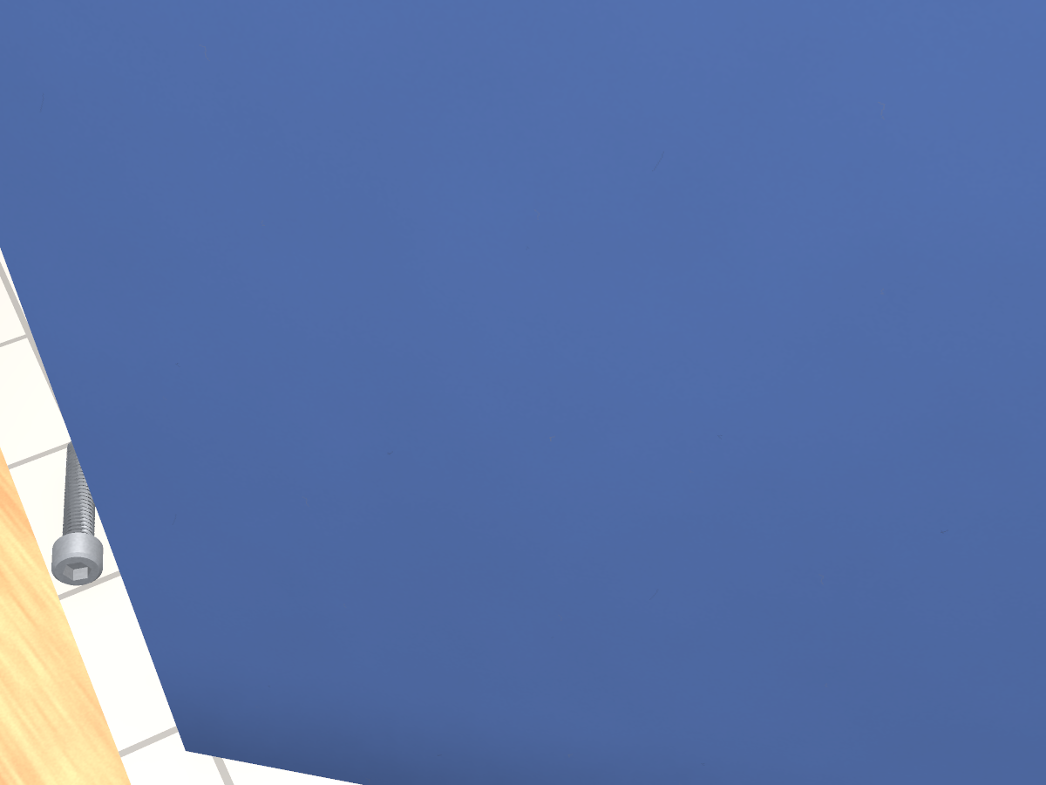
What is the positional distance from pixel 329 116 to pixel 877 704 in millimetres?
144

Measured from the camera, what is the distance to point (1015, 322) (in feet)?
0.675

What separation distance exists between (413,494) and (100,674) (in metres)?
0.138

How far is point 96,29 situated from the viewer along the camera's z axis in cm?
20.9

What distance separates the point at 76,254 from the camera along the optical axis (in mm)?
241

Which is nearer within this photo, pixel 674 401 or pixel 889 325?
pixel 889 325

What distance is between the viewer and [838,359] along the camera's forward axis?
218mm

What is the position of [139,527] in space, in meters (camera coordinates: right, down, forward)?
(-0.074, 0.026, 0.288)

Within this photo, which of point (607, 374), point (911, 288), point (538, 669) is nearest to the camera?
point (911, 288)

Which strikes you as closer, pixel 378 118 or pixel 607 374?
pixel 378 118

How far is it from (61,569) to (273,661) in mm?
93

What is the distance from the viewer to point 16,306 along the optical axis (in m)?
0.465

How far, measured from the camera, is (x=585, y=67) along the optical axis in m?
0.195

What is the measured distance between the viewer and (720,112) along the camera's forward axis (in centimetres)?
19.4

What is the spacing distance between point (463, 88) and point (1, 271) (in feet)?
1.045

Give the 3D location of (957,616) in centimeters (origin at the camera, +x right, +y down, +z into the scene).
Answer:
(7.2, 3.7, 24.9)

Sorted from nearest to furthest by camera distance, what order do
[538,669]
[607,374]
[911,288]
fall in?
1. [911,288]
2. [607,374]
3. [538,669]

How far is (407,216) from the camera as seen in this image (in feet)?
0.718

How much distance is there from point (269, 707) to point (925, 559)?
149 mm

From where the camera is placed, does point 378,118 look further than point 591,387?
No

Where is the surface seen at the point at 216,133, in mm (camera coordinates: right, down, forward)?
(-44, -37, 217)

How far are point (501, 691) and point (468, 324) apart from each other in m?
0.096

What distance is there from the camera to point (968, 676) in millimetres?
259
